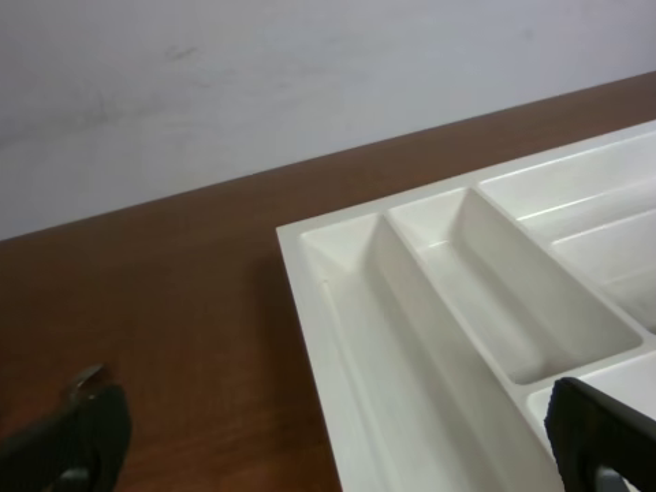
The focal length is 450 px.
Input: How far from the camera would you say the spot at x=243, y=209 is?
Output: 53.0 centimeters
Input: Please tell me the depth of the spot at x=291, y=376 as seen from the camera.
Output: 31.1 centimeters
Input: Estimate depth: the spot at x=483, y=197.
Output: 36.6 centimeters
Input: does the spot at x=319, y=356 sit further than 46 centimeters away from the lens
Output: no
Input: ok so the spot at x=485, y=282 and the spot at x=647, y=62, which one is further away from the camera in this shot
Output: the spot at x=647, y=62
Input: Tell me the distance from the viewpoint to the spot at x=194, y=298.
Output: 40.7 centimeters
